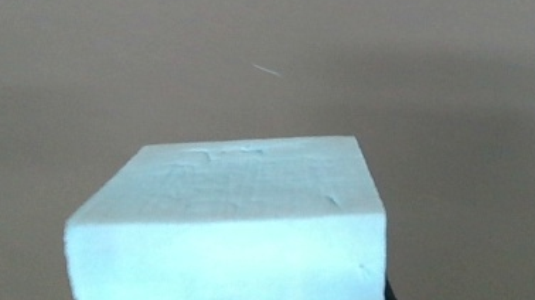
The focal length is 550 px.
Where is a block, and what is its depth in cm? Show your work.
Pixel: (232, 241)
Endpoints: (65, 242), (384, 242)
Apparent size = 384 - 65 = 319 px
Real size ≈ 6.1 cm
Depth = focal length * real size / apparent size = 550 * 6.1 / 319 = 10.5 cm
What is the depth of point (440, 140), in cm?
44.6
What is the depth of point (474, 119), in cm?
44.0
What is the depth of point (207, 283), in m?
0.107
